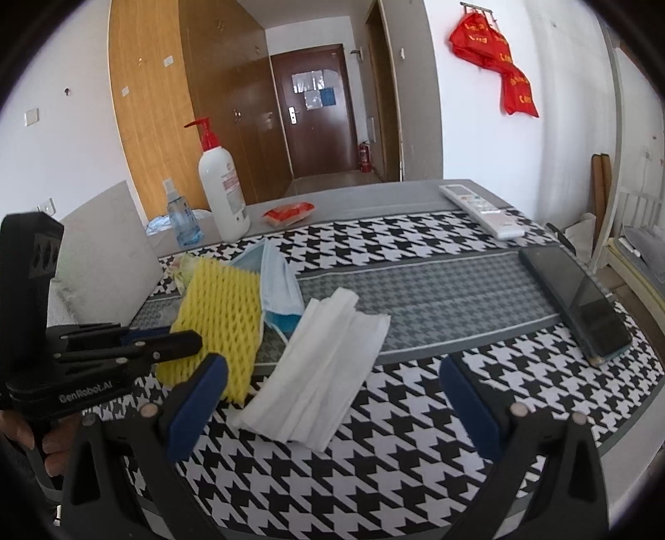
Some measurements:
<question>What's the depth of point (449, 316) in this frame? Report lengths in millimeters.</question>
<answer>Somewhere near 192 millimeters.</answer>
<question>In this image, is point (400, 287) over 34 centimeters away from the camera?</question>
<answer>No</answer>
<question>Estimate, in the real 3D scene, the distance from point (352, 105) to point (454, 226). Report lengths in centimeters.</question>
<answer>Somewhere around 361.2 centimeters.</answer>
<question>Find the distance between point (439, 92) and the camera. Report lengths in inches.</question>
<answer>34.9 inches or so.</answer>
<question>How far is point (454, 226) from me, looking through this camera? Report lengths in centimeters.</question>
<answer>It's 31.0 centimeters away.</answer>
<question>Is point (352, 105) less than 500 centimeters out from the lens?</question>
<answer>Yes</answer>
